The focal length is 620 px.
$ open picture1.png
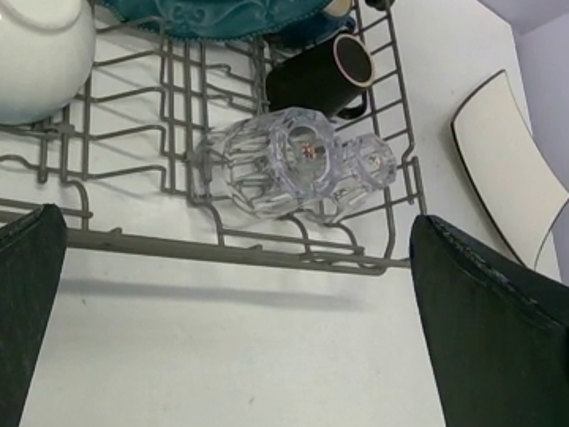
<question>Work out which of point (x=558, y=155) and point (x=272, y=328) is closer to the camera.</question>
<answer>Point (x=272, y=328)</answer>
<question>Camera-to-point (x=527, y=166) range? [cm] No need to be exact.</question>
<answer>86cm</answer>
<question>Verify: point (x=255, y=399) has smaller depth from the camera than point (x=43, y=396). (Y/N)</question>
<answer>N</answer>
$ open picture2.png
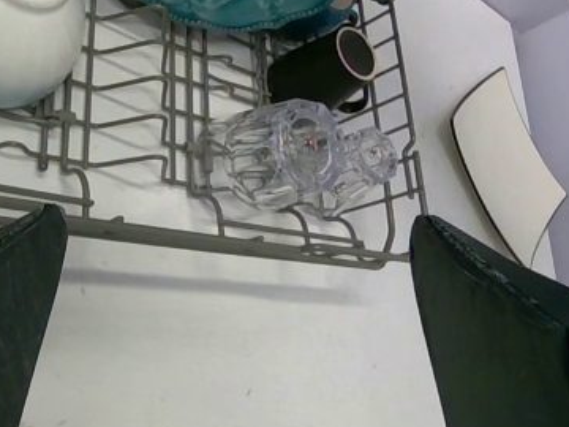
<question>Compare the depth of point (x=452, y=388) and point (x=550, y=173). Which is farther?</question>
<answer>Point (x=550, y=173)</answer>
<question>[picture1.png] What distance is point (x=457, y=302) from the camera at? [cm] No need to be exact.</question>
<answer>12cm</answer>
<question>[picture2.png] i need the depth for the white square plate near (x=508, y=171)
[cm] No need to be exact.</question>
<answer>83cm</answer>
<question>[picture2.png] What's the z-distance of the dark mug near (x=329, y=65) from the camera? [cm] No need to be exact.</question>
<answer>50cm</answer>
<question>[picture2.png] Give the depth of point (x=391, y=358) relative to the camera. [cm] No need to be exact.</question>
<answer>59cm</answer>
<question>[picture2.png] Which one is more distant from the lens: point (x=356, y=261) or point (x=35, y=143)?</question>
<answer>Point (x=356, y=261)</answer>
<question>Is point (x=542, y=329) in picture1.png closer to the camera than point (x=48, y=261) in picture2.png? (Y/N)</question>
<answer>Y</answer>
